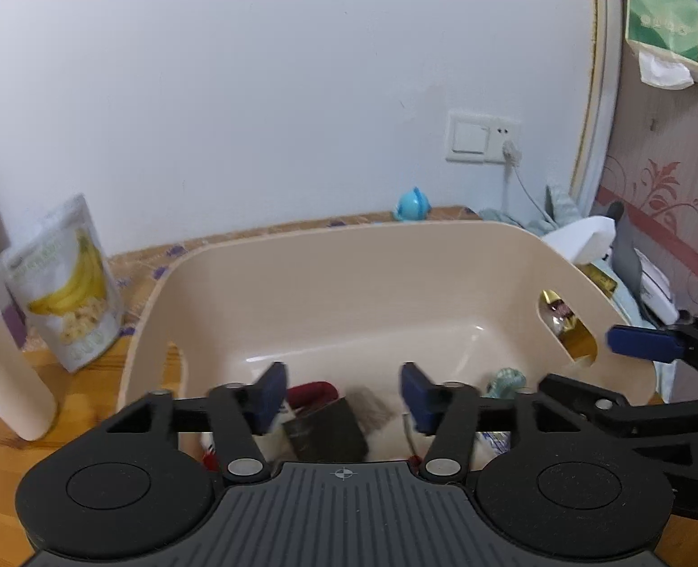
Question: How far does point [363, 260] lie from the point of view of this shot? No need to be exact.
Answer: 268mm.

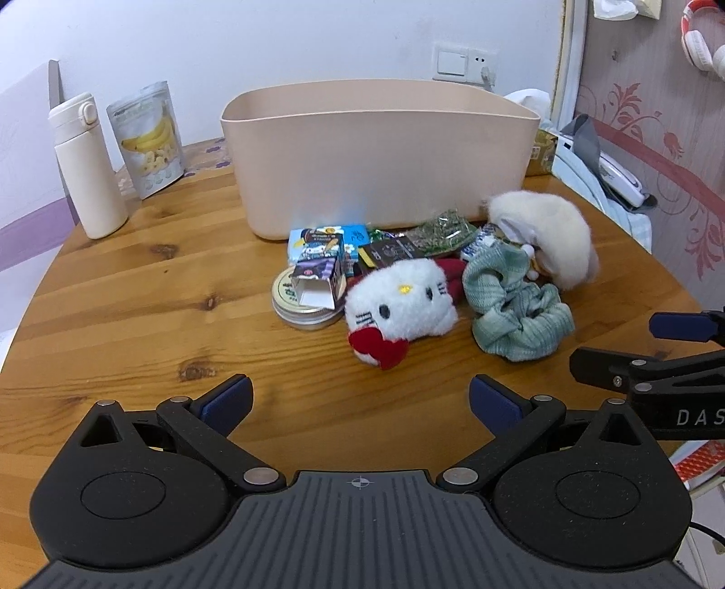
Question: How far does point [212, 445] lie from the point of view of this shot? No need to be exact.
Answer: 71mm.

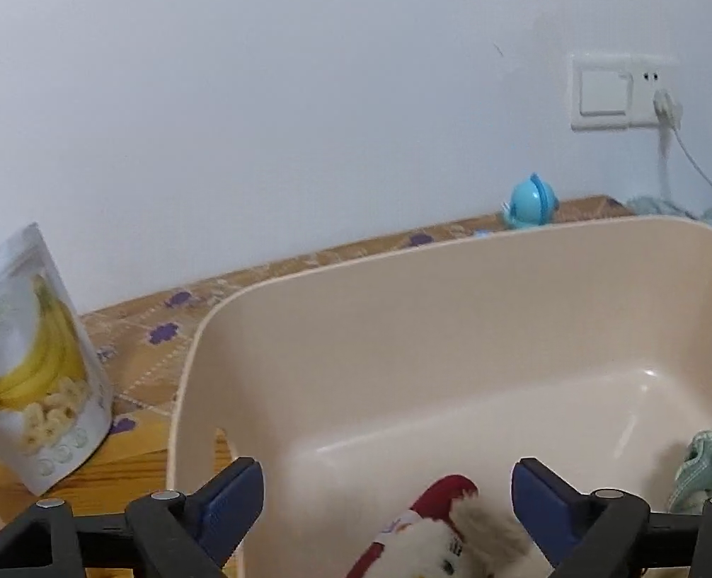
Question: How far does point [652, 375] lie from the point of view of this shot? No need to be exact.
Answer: 316mm.

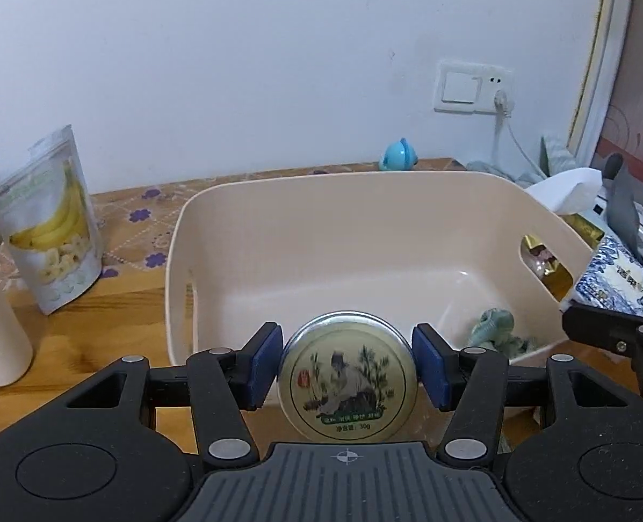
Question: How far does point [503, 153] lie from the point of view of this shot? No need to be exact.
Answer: 721mm.

